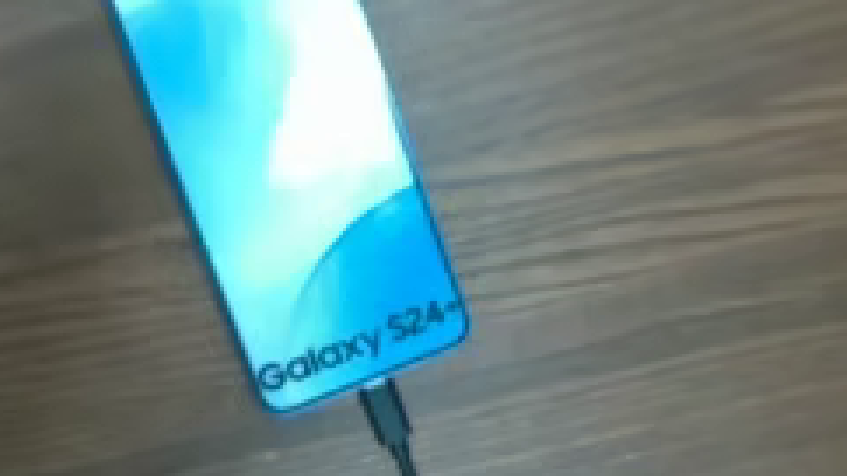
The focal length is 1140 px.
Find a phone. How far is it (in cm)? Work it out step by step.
Pixel: (232, 1)
Edge pixels: (183, 192), (397, 116)
Apparent size = √((397 - 183)² + (192 - 116)²) = 227 px
Real size ≈ 7.4 cm
Distance from the camera = focal length · real size / apparent size = 1140 · 7.4 / 227 = 37.2 cm
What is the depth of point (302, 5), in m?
0.37
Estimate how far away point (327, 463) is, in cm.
39.0
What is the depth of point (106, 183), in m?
0.37
